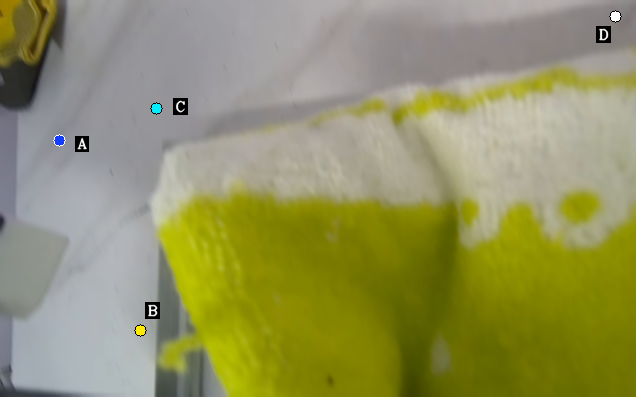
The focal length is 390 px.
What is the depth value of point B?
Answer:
about 10.7 inches
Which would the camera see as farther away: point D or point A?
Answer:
point A
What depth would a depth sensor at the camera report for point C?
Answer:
about 10.3 inches
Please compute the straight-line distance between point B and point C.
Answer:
about 5.4 inches
